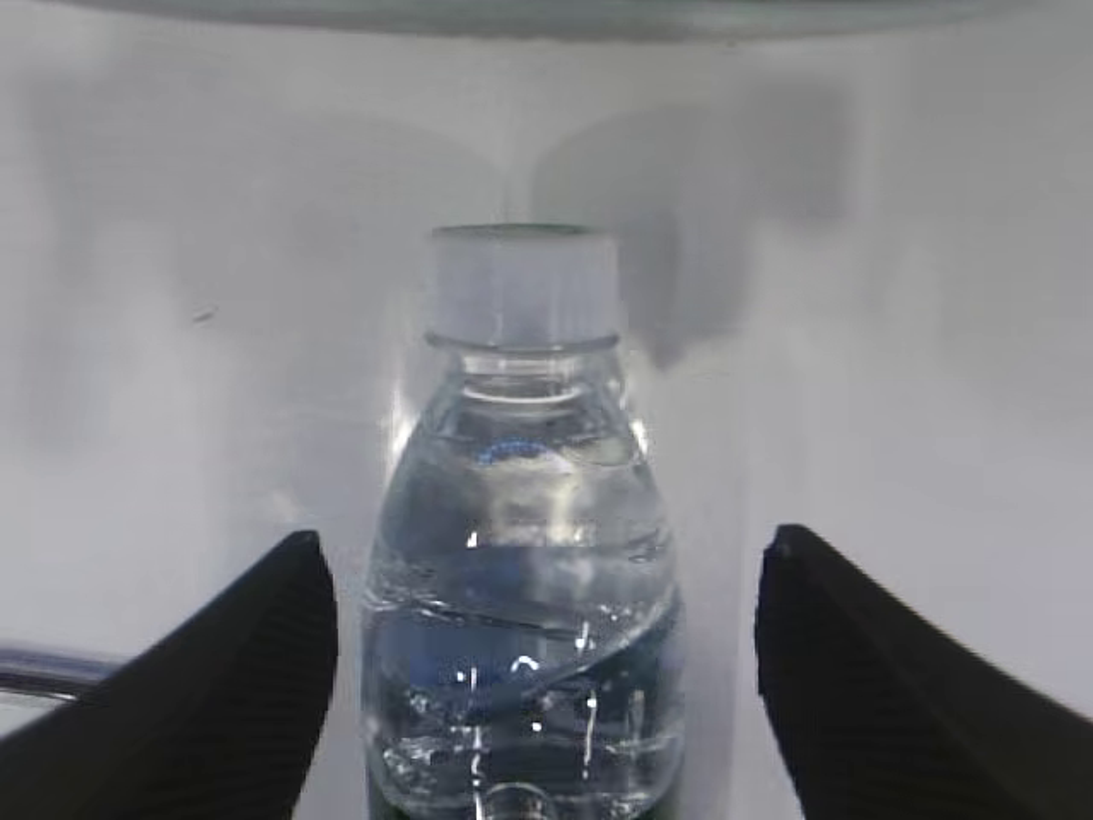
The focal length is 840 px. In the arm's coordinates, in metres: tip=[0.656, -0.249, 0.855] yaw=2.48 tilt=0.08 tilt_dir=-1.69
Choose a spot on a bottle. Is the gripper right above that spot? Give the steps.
Bottle: at (521, 579)
Where the gripper would land: (543, 504)
Gap right in the image: about -0.004 m
Gap up in the image: about -0.012 m
Image right, in the arm's axes = (cos(yaw), sin(yaw)) = (cos(2.48), sin(2.48)) = (-0.789, 0.614)
Image up, in the arm's axes = (-sin(yaw), cos(yaw)) = (-0.614, -0.789)
Move = gap right * image right + gap up * image up = -0.004 * (-0.789, 0.614) + (-0.012) * (-0.614, -0.789) = (0.011, 0.007) m
Goal = tip + move = (0.656, -0.249) + (0.011, 0.007) = (0.667, -0.242) m
Distance to move = sqrt(0.011^2 + 0.007^2) = 0.013 m
Lined up (within 0.02 m)? 0.013 < 0.02, so yes
